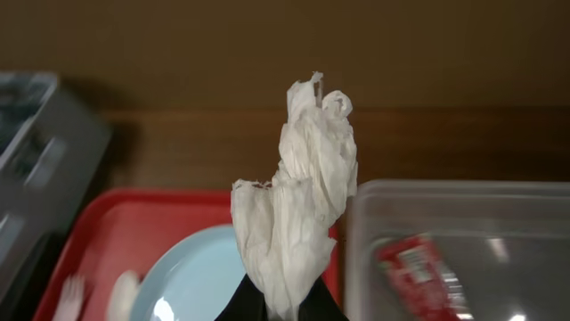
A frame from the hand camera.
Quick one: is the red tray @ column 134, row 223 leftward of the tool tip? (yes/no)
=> Yes.
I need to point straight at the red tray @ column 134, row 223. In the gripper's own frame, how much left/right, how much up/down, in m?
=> left 0.177 and down 0.138
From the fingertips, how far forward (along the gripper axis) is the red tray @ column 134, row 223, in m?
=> 0.204
